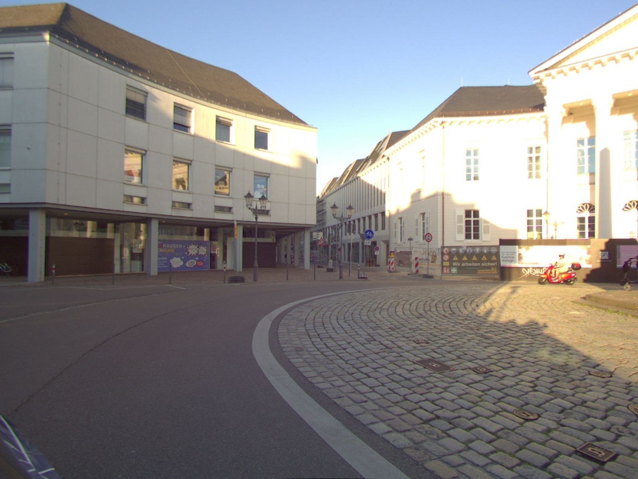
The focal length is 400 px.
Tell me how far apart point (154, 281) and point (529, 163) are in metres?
30.7

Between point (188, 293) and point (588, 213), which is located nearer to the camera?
point (188, 293)

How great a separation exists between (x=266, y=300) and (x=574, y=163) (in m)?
30.3

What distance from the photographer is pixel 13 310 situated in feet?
33.7

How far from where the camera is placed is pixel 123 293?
1471 cm

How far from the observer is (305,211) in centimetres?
3262

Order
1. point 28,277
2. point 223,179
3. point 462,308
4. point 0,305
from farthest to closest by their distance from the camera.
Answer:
point 223,179, point 28,277, point 0,305, point 462,308

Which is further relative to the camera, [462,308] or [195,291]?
[195,291]

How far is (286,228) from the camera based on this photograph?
108 feet

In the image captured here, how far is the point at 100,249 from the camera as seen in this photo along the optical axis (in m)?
24.9

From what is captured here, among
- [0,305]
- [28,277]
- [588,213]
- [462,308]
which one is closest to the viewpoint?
[462,308]

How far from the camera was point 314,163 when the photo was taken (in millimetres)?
33143

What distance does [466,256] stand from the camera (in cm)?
2473

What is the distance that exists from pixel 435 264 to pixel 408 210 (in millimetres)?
15990

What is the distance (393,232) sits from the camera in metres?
44.5

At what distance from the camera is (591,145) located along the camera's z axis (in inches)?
1206

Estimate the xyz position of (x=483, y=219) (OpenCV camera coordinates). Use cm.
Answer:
(1428, -171, 3414)

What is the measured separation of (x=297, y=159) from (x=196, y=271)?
11.7 metres

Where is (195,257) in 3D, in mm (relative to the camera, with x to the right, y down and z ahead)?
(-9258, 1325, 30195)

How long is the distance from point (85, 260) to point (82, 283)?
4309 mm

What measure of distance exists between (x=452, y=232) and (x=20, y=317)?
3150 centimetres

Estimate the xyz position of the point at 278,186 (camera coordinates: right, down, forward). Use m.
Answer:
(-3.15, -4.05, 31.37)

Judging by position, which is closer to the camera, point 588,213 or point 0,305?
point 0,305
